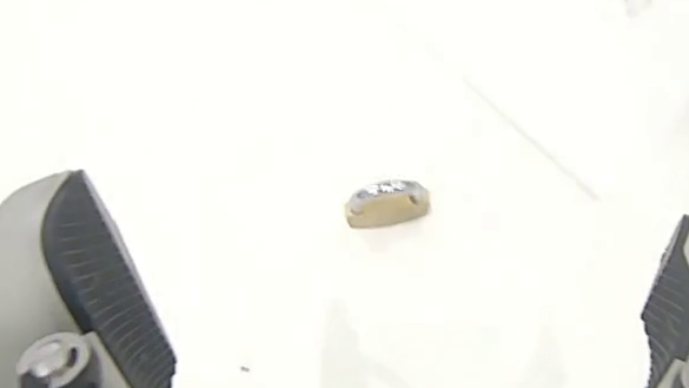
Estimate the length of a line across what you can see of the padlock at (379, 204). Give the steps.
Actual size ≈ 4.6 cm
Endpoints: (343, 212), (429, 195)
Size in the image = √((429 - 343)² + (212 - 195)²) = 88 px
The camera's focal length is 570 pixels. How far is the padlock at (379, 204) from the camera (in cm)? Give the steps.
Distance = focal length × actual size / size in the image = 570 × 4.6 / 88 = 29.8 cm
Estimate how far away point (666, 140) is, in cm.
33.4
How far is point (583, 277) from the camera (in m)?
0.315
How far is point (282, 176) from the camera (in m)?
0.325
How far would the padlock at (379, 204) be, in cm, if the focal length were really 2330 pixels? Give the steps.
Distance = focal length × actual size / size in the image = 2330 × 4.6 / 88 = 121.8 cm
